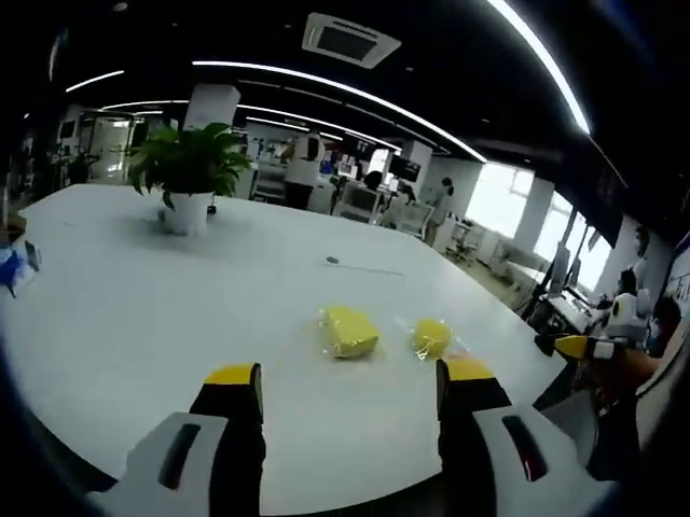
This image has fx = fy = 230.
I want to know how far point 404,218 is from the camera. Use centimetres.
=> Depth: 324.8 centimetres.
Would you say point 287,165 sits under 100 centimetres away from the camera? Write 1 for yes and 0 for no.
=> 0
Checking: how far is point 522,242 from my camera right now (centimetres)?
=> About 391.2 centimetres from the camera.
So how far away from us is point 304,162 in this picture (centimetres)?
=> Estimated at 263.4 centimetres.
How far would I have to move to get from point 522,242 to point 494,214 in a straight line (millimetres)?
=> ~1040 millimetres
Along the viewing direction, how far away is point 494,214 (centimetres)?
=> Around 461.8 centimetres.
